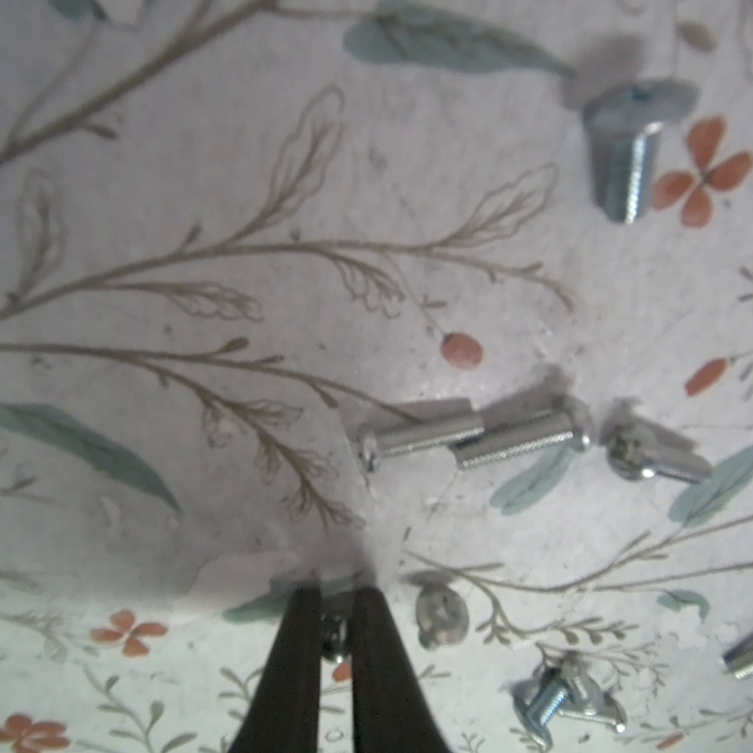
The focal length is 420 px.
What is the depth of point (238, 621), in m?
0.095
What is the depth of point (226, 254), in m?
0.060
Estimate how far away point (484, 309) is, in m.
0.068
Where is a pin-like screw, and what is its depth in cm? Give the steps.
Location: (564, 425)
Endpoints: (475, 438), (591, 421)
Size in the image = sqrt((591 - 475)^2 + (438 - 421)^2) = 117 px
Real size: about 2.3 cm
Depth = focal length * real size / size in the image = 420 * 2.3 / 117 = 8.3 cm
